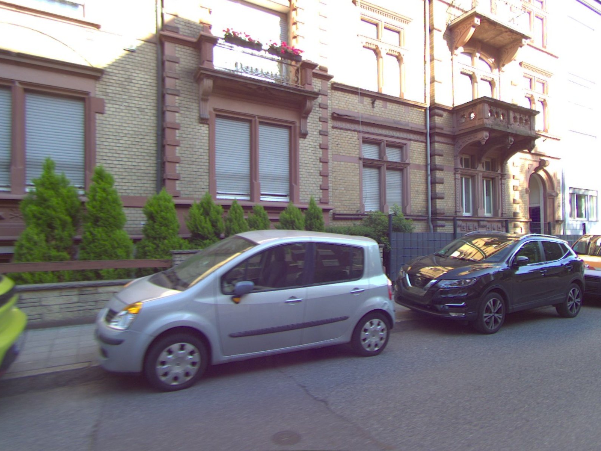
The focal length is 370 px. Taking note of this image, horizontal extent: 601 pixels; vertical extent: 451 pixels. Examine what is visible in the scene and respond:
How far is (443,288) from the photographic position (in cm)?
599

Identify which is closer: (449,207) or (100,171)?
(100,171)

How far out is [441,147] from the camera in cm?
1333

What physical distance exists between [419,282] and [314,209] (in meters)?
3.74

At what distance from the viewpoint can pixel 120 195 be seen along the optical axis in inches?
334

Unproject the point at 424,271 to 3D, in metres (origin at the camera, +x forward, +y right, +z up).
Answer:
(6.30, 2.14, -0.76)

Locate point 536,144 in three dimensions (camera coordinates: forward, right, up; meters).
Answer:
(16.70, 10.87, 3.60)

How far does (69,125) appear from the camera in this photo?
8.26 m

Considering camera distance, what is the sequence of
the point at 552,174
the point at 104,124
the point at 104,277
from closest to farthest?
the point at 104,277 < the point at 104,124 < the point at 552,174

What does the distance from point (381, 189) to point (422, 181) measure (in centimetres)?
182

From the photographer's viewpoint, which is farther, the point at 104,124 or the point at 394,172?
the point at 394,172

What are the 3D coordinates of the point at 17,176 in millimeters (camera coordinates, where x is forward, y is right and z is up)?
(7634, -5709, 944)

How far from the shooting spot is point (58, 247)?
267 inches

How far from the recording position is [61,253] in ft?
22.1

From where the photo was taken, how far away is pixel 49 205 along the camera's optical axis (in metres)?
6.72

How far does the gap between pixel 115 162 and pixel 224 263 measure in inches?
229

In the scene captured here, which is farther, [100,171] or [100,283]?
[100,171]

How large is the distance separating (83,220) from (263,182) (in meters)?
4.48

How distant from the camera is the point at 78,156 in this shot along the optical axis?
27.3ft

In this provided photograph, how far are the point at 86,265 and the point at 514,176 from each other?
1596 cm

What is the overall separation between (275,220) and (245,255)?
4804 millimetres

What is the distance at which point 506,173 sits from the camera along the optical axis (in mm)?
15172

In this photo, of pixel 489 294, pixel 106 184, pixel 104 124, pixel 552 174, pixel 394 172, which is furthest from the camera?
pixel 552 174
